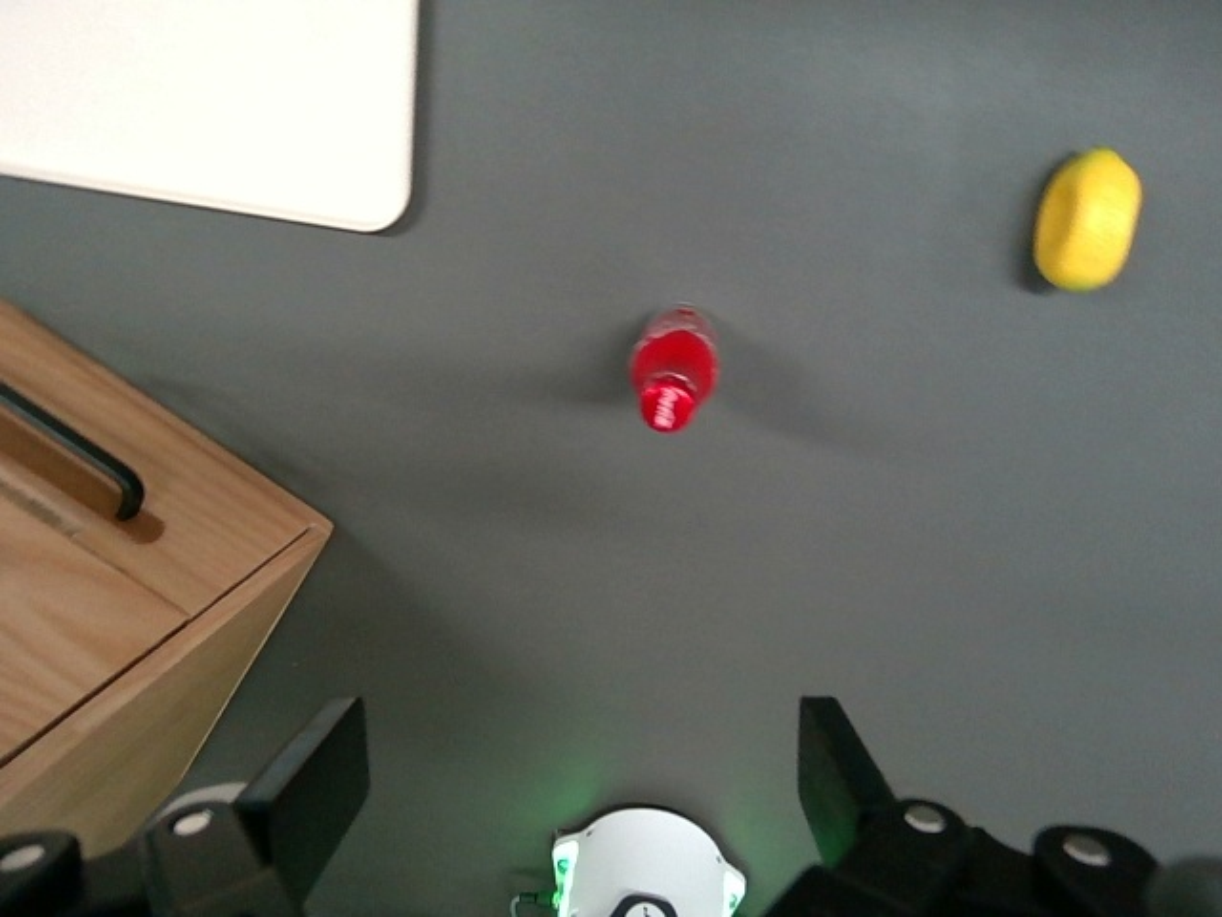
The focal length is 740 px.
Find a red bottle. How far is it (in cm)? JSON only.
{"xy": [673, 367], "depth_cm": 40.1}
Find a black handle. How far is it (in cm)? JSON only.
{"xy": [44, 421], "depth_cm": 48.4}
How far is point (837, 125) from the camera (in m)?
0.489
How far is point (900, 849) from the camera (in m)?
0.090
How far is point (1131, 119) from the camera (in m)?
0.469
